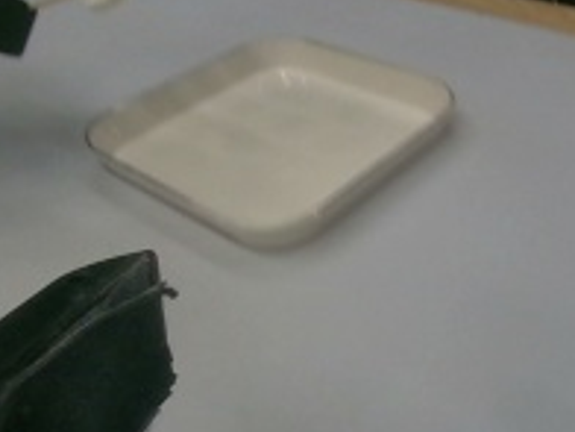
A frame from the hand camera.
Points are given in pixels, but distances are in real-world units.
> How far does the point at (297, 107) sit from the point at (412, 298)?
About 16.5 centimetres.
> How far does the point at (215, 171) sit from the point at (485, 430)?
About 19.1 centimetres.
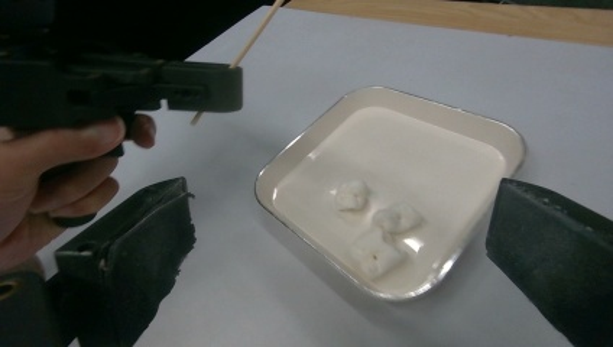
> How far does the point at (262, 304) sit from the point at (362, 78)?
About 23.7 centimetres.
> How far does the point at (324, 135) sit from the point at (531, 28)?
About 25.9 centimetres.
